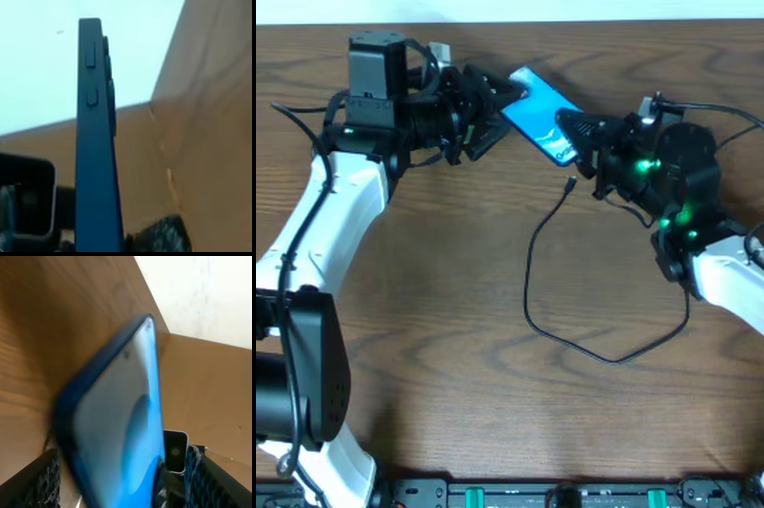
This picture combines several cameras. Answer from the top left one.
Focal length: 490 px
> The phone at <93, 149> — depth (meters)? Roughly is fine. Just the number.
0.11
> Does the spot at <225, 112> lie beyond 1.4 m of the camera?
No.
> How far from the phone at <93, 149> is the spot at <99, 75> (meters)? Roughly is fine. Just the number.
0.04
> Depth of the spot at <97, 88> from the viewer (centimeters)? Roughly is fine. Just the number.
13
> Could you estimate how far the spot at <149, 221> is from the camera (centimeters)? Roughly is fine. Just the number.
89
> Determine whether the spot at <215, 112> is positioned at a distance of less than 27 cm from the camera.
No.
